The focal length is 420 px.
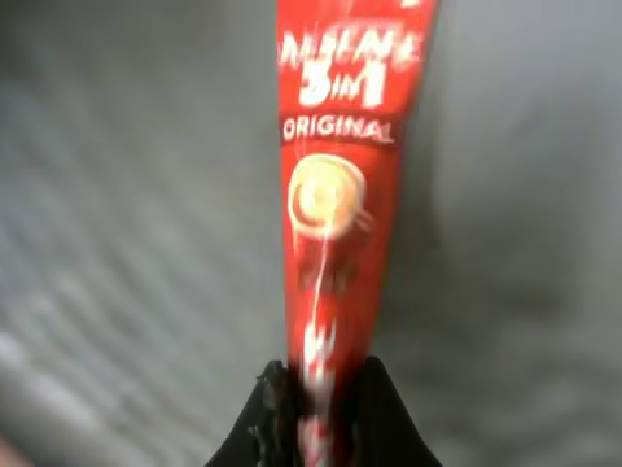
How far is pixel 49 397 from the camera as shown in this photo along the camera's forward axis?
15.2 centimetres

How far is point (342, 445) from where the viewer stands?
82mm

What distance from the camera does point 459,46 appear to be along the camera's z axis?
0.090m

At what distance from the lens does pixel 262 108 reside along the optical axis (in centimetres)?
10.6

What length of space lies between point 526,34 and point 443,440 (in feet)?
0.359

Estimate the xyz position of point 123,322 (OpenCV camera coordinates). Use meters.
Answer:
(-0.058, 0.028, 0.134)

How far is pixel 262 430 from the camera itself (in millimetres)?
65

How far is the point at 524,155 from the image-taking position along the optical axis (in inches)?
3.67

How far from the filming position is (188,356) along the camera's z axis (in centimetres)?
13.2

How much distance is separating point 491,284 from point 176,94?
94mm

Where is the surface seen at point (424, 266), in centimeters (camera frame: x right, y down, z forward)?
(2.9, 0.9, 10.8)

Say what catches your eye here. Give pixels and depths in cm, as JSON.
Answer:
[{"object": "red coffee sachet", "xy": [338, 195], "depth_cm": 9.0}]

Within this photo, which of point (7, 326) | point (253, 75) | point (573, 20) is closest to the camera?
point (573, 20)

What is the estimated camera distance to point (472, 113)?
0.306 ft

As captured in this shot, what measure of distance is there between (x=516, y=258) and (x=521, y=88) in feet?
0.131

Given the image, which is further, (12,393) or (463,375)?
(12,393)

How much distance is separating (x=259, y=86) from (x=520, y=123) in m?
0.062
